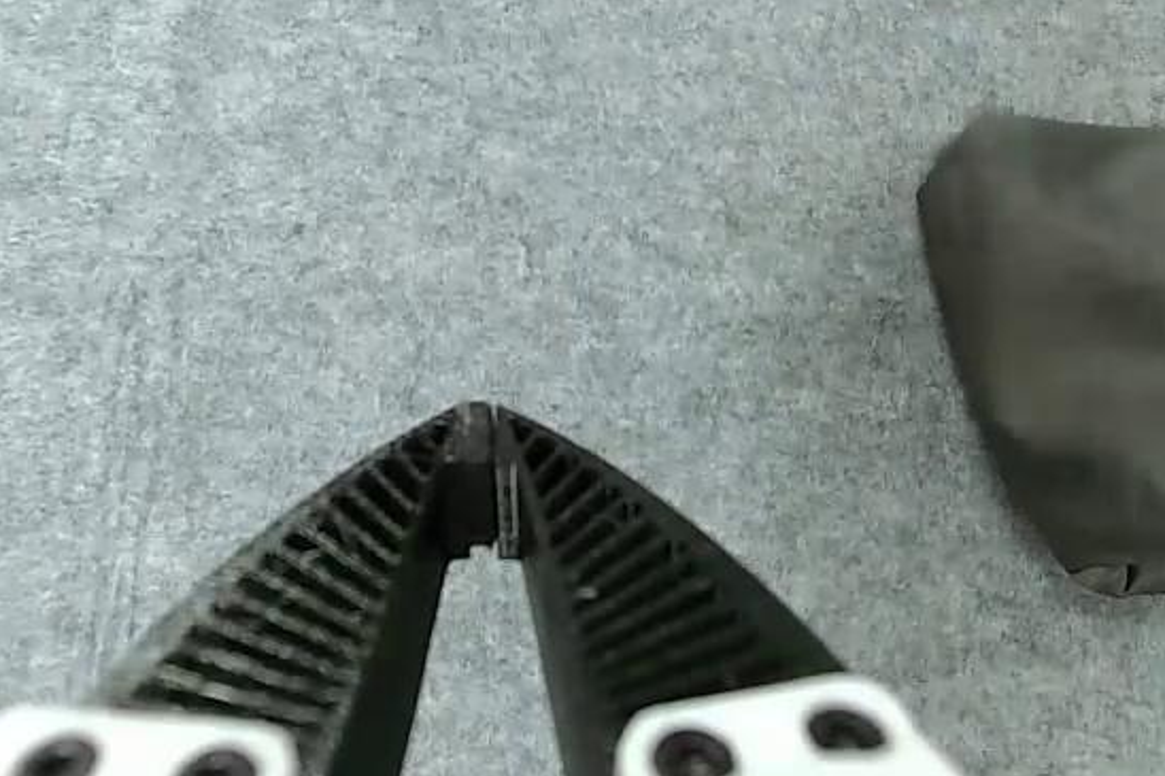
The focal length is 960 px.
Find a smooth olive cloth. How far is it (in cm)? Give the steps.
Location: (1076, 241)
Opposite edges: (1076, 126), (1076, 579)
Apparent span = 579 - 126 = 453 px
Physical span ≈ 15.6 cm
Depth = focal length * physical span / apparent span = 960 * 15.6 / 453 = 33.1 cm
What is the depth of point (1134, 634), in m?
0.32
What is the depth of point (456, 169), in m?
0.34
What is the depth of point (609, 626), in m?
0.09
